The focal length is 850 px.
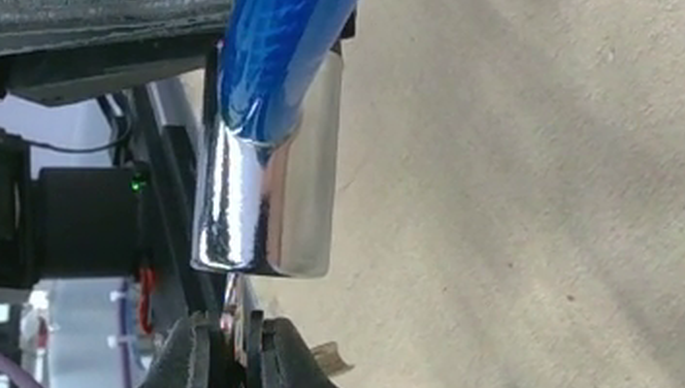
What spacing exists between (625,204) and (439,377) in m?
0.077

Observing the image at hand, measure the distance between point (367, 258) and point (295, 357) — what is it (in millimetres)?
140

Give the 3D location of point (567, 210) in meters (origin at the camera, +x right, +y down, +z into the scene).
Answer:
(0.043, 0.003, 0.170)

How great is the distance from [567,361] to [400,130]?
82 mm

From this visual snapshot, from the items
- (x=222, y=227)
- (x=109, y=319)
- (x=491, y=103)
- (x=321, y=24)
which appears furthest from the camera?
(x=109, y=319)

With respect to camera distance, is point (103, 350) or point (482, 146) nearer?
point (482, 146)

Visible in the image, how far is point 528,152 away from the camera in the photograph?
0.181 meters

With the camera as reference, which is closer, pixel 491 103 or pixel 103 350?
pixel 491 103

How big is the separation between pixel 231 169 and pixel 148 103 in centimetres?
38.0

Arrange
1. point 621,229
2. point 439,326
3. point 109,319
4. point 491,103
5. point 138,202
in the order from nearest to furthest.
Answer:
point 621,229 → point 491,103 → point 439,326 → point 138,202 → point 109,319

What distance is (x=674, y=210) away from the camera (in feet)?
0.481

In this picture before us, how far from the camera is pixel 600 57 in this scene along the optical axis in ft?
0.529

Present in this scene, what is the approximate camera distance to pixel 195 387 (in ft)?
0.319

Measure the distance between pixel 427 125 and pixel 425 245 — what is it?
3.1cm

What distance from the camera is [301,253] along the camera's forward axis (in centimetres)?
13.6

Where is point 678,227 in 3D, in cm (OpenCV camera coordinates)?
(5.5, 0.5, 14.6)

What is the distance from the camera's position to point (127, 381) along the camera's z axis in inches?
20.58

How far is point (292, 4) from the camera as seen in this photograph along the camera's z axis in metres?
0.086

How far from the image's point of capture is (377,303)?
0.243 m

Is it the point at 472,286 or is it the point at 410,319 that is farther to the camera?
the point at 410,319

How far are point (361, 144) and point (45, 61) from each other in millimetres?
106

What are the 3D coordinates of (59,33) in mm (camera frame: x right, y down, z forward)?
(-47, -27, 135)

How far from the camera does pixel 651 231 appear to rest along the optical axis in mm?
151
